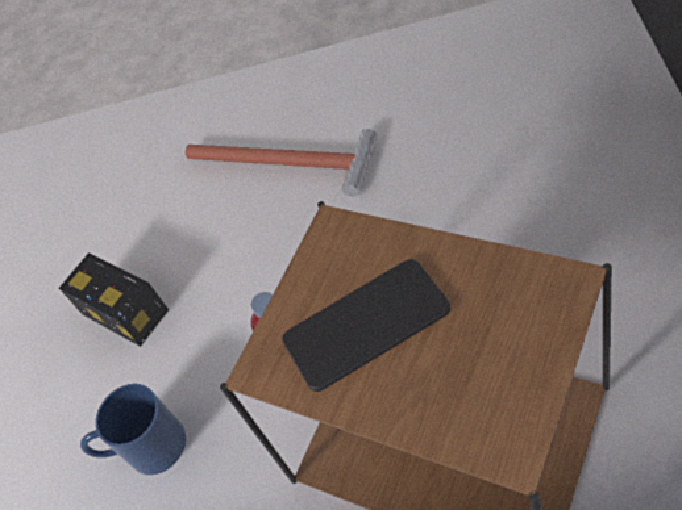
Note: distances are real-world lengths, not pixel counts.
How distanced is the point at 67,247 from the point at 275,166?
13.93 inches

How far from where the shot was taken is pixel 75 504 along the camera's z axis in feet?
3.560

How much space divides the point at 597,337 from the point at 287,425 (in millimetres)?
391

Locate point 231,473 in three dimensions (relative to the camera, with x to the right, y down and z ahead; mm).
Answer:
(-135, 268, 1061)

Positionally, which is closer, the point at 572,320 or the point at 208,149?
the point at 572,320

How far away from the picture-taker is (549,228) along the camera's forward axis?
1.157 metres

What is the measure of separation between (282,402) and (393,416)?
106 millimetres

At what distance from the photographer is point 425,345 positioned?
81.1 centimetres

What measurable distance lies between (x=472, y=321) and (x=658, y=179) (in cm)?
48.6

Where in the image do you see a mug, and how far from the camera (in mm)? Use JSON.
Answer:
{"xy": [131, 422], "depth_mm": 1108}

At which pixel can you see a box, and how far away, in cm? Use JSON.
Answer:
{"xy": [115, 299], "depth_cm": 116.1}

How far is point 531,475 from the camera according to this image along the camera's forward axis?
2.368ft

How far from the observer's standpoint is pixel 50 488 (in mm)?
1106

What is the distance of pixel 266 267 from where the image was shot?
1.228m

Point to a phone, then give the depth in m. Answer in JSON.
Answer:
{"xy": [365, 324], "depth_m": 0.829}

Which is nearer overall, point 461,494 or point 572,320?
point 572,320

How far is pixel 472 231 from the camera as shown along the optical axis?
1182 mm

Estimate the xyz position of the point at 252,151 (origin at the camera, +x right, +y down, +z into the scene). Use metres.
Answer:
(-0.138, -0.161, 1.331)

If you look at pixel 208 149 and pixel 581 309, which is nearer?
pixel 581 309

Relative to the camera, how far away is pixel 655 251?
110.1cm

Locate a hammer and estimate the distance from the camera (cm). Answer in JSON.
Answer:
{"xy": [298, 158], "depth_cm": 130.3}
